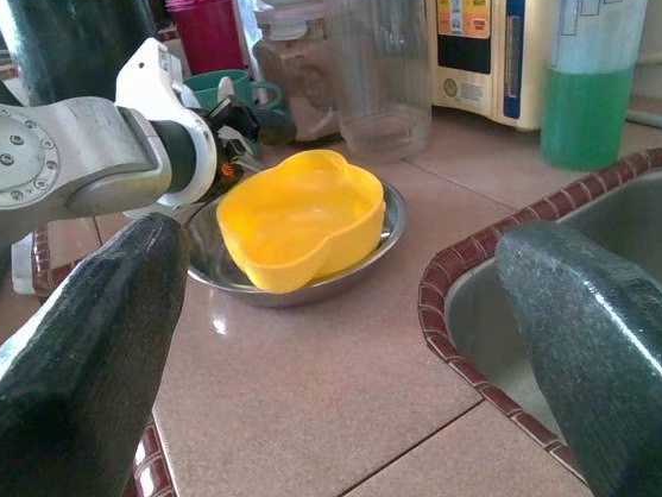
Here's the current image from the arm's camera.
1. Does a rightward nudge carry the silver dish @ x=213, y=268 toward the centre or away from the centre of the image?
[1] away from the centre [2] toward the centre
[2] toward the centre
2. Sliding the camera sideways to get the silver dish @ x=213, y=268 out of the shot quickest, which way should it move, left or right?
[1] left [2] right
[2] right
